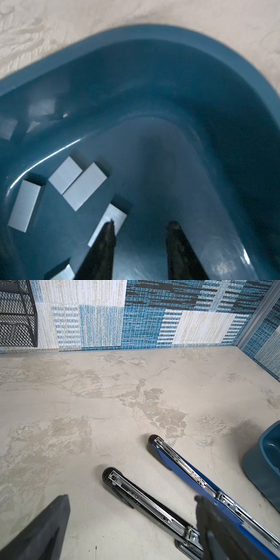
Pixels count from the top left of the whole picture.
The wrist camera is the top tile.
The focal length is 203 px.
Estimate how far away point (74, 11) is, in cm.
14.5
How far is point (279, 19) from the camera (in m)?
0.137
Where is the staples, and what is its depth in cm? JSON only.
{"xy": [85, 187], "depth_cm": 12.2}
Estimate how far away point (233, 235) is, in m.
0.118
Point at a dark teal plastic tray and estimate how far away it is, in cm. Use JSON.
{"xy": [167, 33], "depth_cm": 7.2}
